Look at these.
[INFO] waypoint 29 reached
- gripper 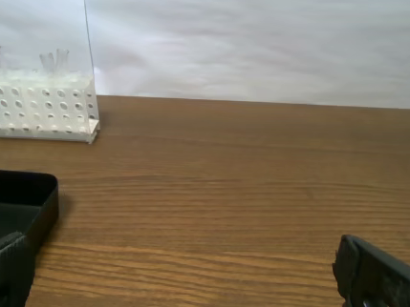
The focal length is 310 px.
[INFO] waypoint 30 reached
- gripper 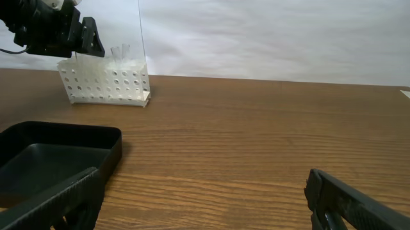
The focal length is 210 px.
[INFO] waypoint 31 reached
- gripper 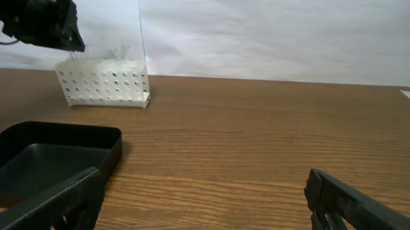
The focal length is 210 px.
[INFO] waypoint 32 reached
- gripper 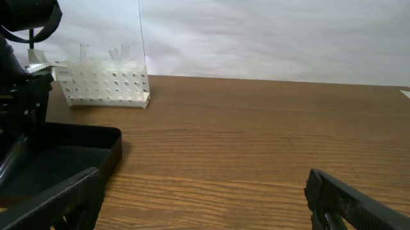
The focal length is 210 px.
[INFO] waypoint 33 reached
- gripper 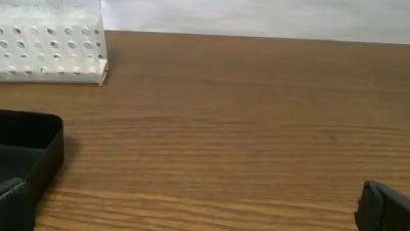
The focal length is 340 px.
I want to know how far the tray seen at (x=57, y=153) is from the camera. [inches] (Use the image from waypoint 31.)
13.5 inches
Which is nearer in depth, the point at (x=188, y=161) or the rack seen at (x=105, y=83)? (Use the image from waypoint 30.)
the point at (x=188, y=161)
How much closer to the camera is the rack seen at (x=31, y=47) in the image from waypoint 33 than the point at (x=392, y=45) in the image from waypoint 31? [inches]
4.0 inches
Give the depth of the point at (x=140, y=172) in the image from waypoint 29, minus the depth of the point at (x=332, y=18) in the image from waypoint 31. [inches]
-4.2 inches
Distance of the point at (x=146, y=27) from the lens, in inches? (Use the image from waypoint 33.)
24.4 inches
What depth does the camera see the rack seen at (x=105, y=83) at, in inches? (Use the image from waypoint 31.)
17.7 inches
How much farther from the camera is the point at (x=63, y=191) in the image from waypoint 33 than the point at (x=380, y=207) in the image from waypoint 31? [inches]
9.7 inches
